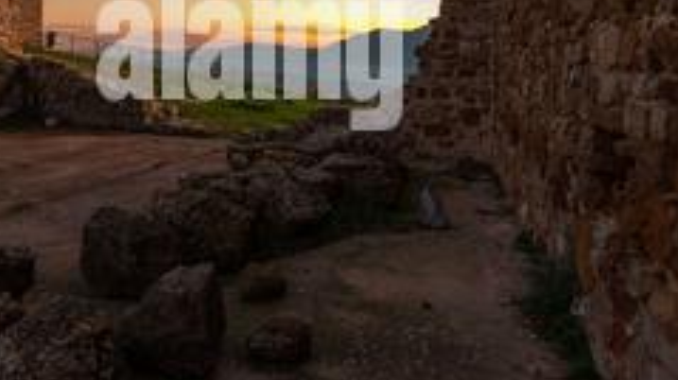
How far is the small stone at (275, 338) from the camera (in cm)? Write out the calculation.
Edges: (246, 342), (313, 342)
Real span: about 39.7 cm
Span in pixels = 313 - 246 = 67 px
Focal length: about 760 px
Depth = focal length * real span / span in pixels = 760 * 39.7 / 67 = 450.3 cm
